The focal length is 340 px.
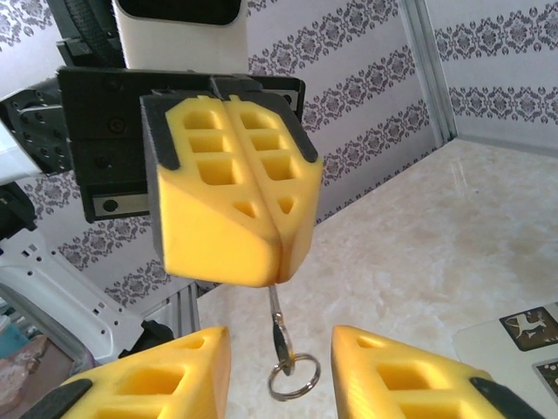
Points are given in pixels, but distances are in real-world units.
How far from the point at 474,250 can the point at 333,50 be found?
0.50 m

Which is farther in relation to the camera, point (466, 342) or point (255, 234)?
point (466, 342)

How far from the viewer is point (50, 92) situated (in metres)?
0.21

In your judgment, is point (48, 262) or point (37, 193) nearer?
point (48, 262)

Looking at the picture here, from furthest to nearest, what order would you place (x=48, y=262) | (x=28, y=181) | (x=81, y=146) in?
(x=28, y=181), (x=48, y=262), (x=81, y=146)

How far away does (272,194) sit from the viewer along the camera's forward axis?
0.312ft

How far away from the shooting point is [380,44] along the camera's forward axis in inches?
29.90

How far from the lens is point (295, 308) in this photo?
59.0 cm

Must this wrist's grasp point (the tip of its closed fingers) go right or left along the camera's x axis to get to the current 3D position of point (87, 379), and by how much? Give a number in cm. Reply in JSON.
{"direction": "left", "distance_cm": 3.7}

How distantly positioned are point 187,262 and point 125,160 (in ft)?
0.21

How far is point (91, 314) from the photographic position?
42.0 centimetres

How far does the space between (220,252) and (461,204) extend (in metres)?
0.62

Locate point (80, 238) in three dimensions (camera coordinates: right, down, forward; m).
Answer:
(-0.420, 0.054, 0.720)

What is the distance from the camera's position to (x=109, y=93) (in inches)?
4.81

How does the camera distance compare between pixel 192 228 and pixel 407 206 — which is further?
pixel 407 206

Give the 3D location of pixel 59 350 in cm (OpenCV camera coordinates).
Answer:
(-48.3, 30.2, 74.7)

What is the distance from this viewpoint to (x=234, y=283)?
9.5 centimetres

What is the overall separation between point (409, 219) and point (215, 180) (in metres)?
0.60

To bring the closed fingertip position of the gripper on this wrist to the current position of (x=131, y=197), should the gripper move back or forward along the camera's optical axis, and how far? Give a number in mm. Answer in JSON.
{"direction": "forward", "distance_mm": 59}

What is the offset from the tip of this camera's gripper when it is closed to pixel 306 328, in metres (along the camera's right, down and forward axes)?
(0.042, 0.146, 0.446)

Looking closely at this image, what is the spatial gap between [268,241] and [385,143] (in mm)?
826

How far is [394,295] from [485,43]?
0.52 metres

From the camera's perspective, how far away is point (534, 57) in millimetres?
583

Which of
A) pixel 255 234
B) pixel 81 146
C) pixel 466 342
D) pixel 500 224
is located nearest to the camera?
pixel 255 234

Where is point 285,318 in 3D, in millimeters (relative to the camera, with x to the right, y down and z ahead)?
(11, 177, 579)

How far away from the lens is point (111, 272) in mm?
761

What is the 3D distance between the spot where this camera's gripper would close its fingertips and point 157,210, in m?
0.05
